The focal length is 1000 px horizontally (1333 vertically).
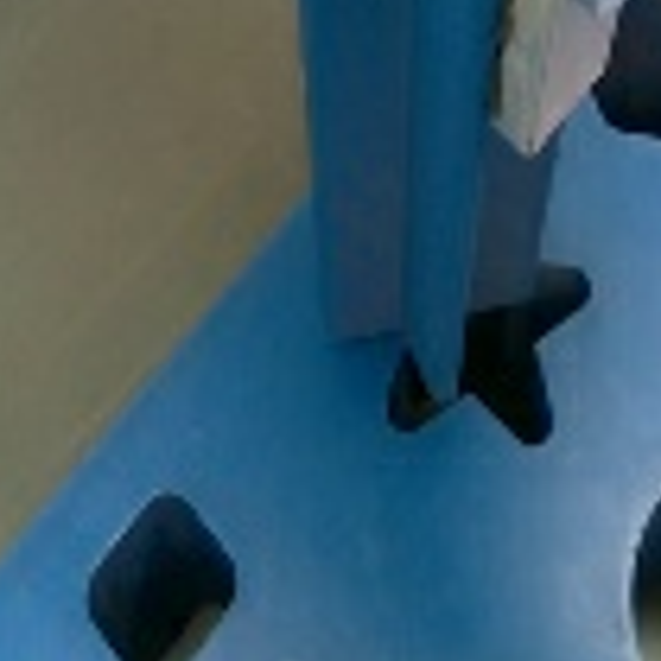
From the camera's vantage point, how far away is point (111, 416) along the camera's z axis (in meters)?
0.26

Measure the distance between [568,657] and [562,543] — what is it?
15 millimetres

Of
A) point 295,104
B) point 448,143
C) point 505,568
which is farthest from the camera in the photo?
point 295,104

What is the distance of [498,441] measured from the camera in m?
0.19

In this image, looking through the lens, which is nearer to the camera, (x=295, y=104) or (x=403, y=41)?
(x=403, y=41)

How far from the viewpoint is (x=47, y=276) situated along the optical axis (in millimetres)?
272

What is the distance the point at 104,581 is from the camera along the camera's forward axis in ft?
0.63

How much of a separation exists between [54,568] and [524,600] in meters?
0.09

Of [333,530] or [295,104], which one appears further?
[295,104]

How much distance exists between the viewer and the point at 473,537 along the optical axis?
0.604 ft

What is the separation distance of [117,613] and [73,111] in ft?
0.44

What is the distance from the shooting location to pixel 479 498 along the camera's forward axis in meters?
0.19

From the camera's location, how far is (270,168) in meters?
0.28

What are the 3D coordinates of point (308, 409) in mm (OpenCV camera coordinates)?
(-4, 11, 196)

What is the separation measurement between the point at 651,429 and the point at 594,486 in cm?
1.4

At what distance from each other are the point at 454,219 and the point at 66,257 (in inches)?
6.06

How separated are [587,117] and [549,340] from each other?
0.04 m

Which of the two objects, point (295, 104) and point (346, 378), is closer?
point (346, 378)

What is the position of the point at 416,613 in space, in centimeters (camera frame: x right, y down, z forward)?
(1.5, 3.7, 18.0)

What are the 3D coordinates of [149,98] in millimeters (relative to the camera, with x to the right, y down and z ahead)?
(-53, -52, 292)

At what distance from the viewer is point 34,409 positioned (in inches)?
10.12

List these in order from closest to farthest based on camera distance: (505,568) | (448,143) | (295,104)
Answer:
(448,143)
(505,568)
(295,104)

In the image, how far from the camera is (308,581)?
184 millimetres
